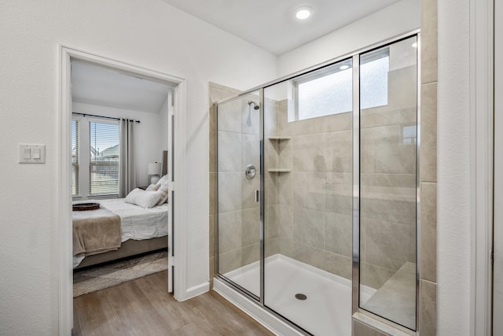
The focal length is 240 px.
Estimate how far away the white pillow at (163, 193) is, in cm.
380.7
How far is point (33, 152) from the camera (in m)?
1.511
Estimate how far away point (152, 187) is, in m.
4.164
